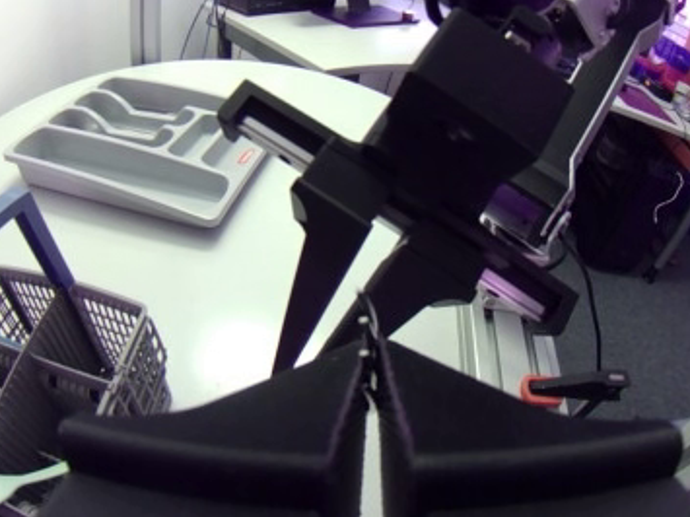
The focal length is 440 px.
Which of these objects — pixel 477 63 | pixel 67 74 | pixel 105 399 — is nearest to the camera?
pixel 477 63

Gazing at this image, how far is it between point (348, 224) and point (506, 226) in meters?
0.309

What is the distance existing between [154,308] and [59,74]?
0.838 metres

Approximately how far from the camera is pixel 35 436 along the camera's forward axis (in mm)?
239

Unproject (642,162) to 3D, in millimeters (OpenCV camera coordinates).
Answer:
(1138, -362, 1385)

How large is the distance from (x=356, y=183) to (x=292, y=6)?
1406 mm

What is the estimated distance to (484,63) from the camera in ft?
0.331

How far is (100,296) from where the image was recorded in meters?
0.279

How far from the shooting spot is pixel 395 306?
0.150 m

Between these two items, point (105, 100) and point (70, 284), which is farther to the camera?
point (105, 100)

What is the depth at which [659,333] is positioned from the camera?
147.6 cm

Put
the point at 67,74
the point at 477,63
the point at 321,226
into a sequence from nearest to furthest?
1. the point at 477,63
2. the point at 321,226
3. the point at 67,74

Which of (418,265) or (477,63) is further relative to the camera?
(418,265)

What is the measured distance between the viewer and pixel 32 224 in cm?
22.1

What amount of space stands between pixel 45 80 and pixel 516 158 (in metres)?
1.102

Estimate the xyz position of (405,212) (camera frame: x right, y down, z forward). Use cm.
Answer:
(2.2, -1.7, 16.0)

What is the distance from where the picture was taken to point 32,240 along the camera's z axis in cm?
23.1

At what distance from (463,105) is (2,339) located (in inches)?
13.13

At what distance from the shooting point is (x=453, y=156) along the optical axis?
135 mm

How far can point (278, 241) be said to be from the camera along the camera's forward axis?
506 mm

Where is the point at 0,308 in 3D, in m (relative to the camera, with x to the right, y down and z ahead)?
(-0.277, 0.043, 0.273)

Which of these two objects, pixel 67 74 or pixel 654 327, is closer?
pixel 67 74

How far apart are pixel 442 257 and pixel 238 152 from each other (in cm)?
53.3
